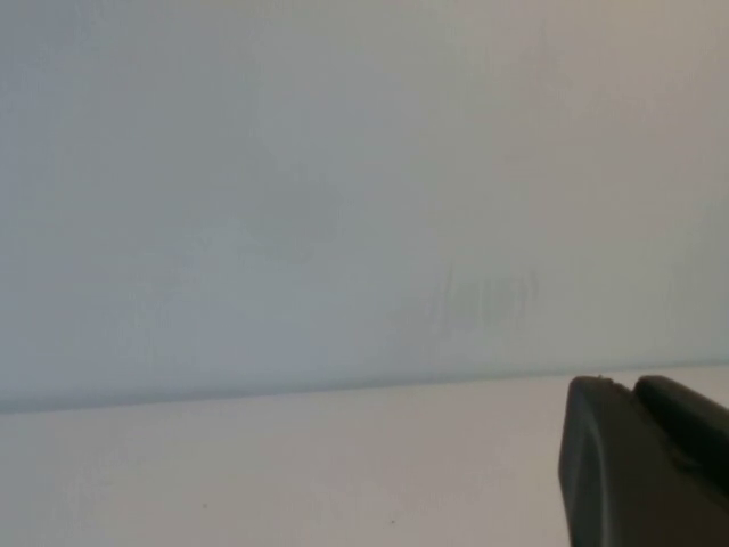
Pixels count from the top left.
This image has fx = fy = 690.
Operator: Am I right that the point at (722, 296) is closer to the camera than the point at (563, 73), or not?
Robot: nope
Operator: Which is nearer to us in this shot, the point at (463, 468) or the point at (333, 268)?
Robot: the point at (463, 468)
Operator: How far apart are the point at (628, 177) and the point at (100, 446) in real space, point to point? Report lengths in centimetres.
Robot: 63.0 cm
Operator: How far is the point at (46, 448) from me, looking through this camera? Report lengths in centimetres.
Robot: 68.8 cm
Operator: Estimate the camera's range to the point at (628, 177). Report lengths in centimetres.
Robot: 77.4 cm
Operator: What's the depth to the point at (100, 446)? Report lengths in centimetres.
Robot: 69.2 cm
